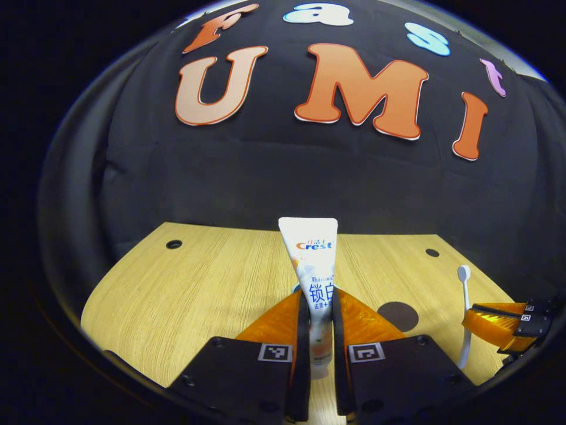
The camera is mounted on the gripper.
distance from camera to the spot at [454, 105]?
Roughly 33.6cm.
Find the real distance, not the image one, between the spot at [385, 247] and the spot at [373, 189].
Roughly 22.2cm.
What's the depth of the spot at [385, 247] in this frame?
Roughly 53.8cm.
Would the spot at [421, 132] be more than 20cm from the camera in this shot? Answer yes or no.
Yes.
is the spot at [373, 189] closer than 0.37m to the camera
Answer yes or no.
No.
